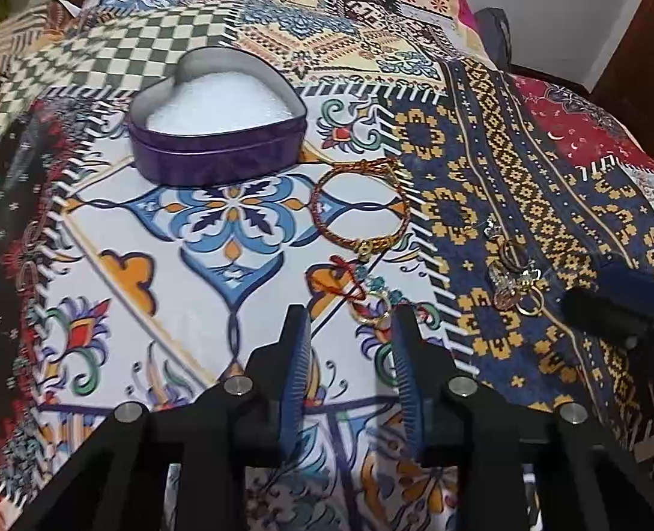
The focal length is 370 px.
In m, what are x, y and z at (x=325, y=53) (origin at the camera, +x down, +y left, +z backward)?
(-0.158, 0.003, -0.245)

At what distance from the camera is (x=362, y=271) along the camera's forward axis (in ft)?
0.576

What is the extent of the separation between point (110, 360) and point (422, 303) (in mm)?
141

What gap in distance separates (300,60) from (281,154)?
102 mm

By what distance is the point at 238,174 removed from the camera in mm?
188

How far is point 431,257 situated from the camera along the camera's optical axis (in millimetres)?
191

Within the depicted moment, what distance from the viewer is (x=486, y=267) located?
198 millimetres

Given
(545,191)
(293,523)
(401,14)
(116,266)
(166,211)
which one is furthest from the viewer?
(401,14)

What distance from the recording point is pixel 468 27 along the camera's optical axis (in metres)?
0.627

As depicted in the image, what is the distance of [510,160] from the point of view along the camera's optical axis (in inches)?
9.99

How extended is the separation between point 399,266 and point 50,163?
215mm

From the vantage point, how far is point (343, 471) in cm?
11.8

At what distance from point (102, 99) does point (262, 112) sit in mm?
126

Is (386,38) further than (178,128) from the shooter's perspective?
Yes

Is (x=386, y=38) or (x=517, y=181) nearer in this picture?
(x=517, y=181)

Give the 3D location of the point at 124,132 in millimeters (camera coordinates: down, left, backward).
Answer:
(-77, 126, -191)

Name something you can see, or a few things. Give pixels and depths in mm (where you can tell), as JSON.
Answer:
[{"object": "beaded charm bracelet", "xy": [372, 289]}, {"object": "purple heart-shaped tin", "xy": [217, 118], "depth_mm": 186}, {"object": "braided red-and-gold cord bracelet", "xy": [360, 206]}, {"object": "patchwork bedspread", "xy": [183, 221], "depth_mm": 168}]

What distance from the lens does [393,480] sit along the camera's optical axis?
0.115 meters
